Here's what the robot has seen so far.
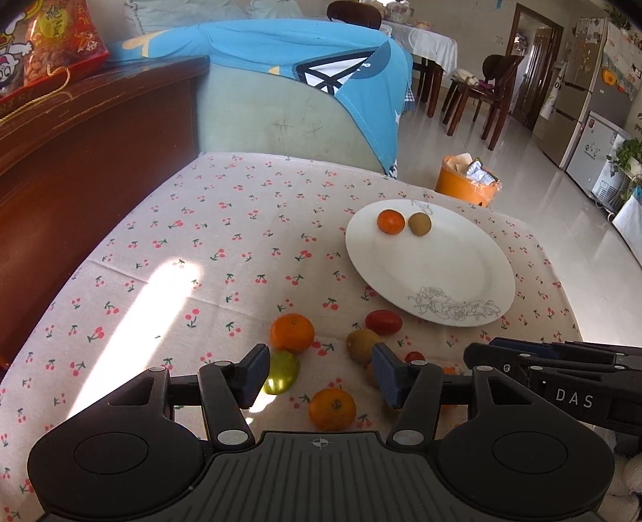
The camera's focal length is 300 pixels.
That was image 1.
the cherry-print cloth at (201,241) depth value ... 30 centimeters
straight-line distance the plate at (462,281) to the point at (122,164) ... 42 centimeters
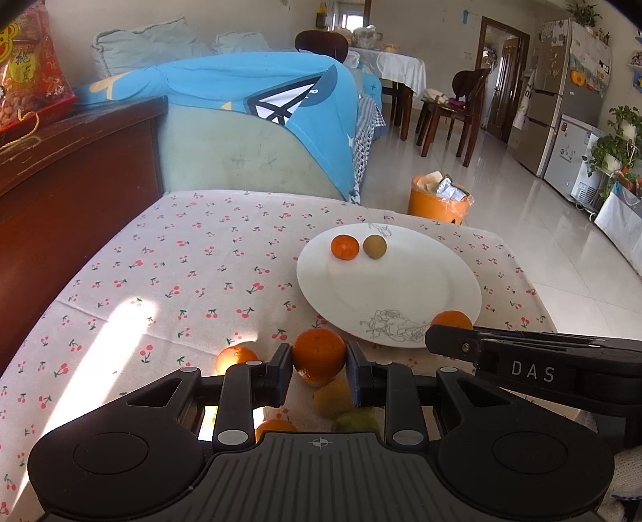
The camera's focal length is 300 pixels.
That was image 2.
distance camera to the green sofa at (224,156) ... 43 centimeters
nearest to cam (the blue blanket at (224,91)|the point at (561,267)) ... the blue blanket at (224,91)
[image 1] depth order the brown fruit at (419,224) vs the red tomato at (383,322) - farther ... the brown fruit
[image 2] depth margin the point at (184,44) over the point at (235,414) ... 59 centimeters
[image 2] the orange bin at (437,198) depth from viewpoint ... 77 centimeters
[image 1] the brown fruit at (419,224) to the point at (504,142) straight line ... 267 centimeters
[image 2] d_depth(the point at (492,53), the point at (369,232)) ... 293 centimeters
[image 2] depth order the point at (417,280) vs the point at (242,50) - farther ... the point at (242,50)
